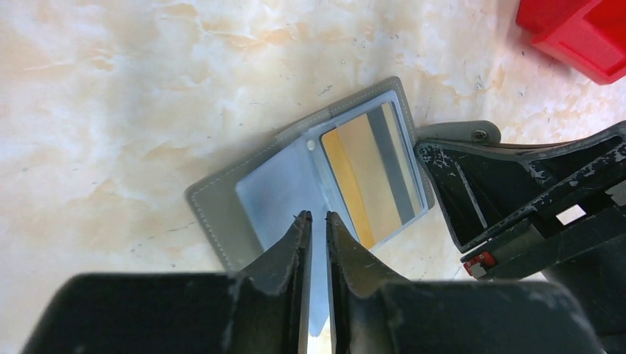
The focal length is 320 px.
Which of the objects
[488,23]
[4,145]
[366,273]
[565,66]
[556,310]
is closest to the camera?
[556,310]

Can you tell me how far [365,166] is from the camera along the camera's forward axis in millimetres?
218

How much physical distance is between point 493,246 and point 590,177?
5.3 centimetres

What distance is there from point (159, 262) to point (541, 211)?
192 millimetres

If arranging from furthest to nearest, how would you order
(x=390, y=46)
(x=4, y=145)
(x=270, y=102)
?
(x=390, y=46) > (x=270, y=102) > (x=4, y=145)

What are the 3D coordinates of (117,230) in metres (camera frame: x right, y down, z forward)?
(-0.099, 0.026, 0.156)

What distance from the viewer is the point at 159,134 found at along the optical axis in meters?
0.158

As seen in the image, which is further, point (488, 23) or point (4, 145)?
point (488, 23)

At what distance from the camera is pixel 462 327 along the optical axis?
0.099 ft

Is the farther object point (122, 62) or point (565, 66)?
point (565, 66)

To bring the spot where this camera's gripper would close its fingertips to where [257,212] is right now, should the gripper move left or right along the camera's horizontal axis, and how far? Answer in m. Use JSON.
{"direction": "left", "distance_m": 0.036}

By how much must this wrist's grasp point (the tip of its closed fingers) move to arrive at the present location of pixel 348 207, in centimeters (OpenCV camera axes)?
(2.0, 0.1, 6.8)

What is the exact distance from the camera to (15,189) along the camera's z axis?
5.35 inches

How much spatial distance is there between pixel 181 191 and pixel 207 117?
0.135 feet

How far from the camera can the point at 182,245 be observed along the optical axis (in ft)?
0.562

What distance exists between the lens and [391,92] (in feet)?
0.714

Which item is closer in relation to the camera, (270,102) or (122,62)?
(122,62)

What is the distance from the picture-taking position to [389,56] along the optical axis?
0.700ft

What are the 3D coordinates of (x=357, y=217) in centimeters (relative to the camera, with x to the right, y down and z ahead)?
(2.7, 2.8, 22.2)

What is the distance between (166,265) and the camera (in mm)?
169

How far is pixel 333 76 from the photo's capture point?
197 millimetres

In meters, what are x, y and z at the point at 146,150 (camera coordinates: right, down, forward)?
(-0.085, -0.013, 0.156)

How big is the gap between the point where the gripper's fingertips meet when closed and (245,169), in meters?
0.057

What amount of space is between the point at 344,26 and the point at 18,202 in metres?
0.188

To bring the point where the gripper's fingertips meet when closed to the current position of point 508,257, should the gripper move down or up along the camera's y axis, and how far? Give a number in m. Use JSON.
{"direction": "down", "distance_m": 0.021}

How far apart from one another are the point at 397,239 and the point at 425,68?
12.7 centimetres

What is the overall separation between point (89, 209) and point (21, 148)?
0.118 ft
